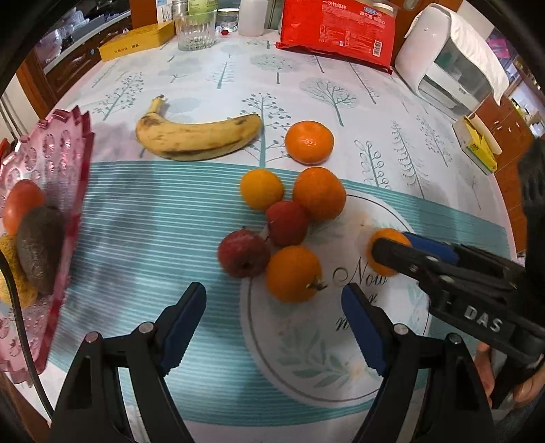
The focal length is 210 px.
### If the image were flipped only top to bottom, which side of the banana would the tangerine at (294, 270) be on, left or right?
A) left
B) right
B

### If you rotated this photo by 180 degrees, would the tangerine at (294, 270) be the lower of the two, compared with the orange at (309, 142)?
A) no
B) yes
A

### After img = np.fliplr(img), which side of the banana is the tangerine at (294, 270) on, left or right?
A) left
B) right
A

